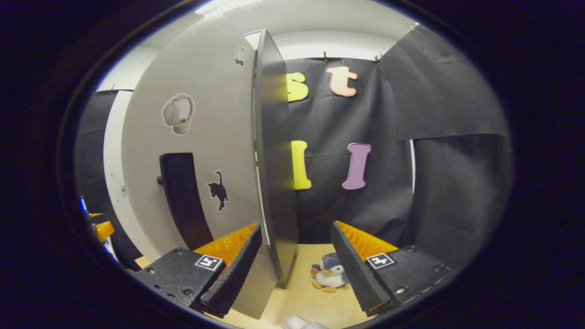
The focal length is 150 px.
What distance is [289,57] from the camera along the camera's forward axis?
0.730 meters

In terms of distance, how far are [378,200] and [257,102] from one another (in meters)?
0.827

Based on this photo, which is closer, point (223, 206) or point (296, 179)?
point (223, 206)

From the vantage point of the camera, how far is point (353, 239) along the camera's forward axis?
10.5cm

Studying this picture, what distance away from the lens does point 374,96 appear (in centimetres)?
67.2

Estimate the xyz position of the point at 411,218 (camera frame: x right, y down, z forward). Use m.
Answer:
(0.672, 0.324, 0.583)

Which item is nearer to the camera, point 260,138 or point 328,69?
point 260,138

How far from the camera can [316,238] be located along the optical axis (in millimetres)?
828

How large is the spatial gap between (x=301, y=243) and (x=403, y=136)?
945 mm

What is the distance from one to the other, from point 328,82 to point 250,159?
773 millimetres

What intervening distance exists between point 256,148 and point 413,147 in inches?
29.43

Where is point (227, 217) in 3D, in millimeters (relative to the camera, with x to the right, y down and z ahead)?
(-97, 84, 191)

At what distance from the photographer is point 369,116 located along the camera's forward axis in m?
0.699

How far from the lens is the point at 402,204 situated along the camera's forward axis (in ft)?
2.246

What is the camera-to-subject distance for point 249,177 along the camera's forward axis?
262 millimetres

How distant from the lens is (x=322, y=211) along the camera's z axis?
801 millimetres

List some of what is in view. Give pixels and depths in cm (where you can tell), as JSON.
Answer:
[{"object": "cat sticker", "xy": [218, 189]}, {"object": "black bar handle", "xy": [183, 198]}, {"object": "plush penguin", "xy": [330, 276], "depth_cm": 35.0}]

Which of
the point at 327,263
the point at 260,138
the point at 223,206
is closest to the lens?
the point at 223,206
